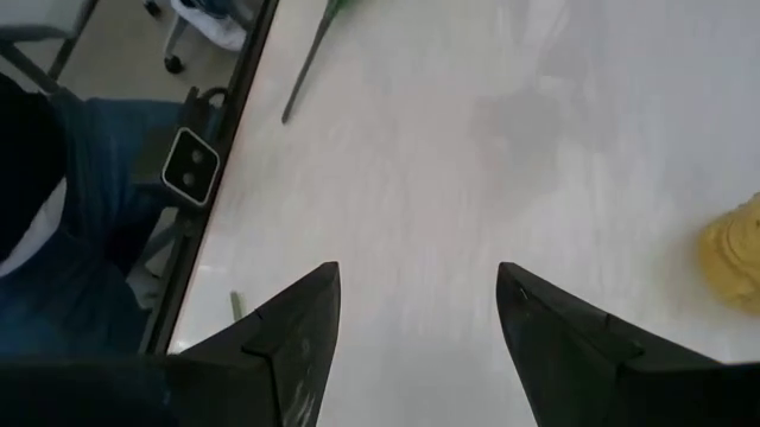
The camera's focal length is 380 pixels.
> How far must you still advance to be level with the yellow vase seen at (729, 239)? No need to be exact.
Something like 0.08 m.
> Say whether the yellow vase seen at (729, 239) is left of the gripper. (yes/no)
no
